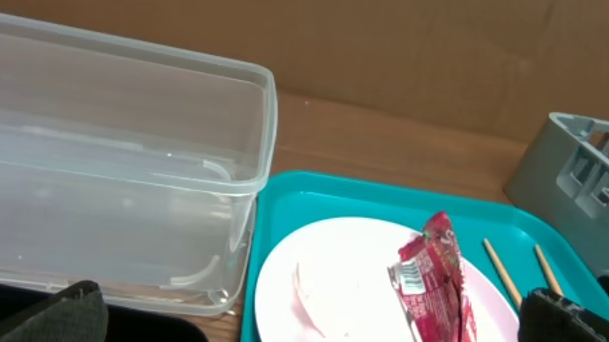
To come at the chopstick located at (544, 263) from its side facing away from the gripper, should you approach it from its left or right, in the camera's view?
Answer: Right
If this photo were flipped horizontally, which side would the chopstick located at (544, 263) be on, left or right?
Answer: Left
